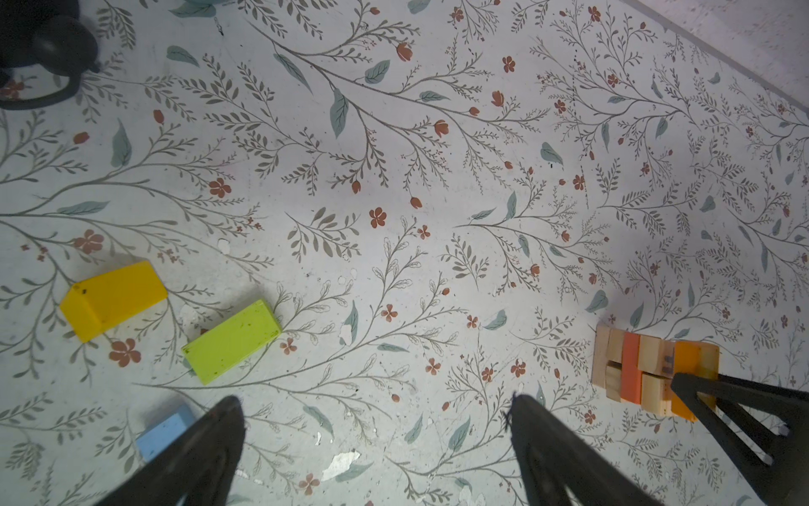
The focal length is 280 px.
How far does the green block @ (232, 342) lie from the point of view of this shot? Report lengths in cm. 20.5 centimetres.
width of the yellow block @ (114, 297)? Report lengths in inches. 1.2 inches.
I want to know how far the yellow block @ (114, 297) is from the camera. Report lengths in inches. 7.2 inches.
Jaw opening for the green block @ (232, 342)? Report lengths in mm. 30 millimetres.
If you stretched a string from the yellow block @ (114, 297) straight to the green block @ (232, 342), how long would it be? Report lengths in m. 0.076 metres.
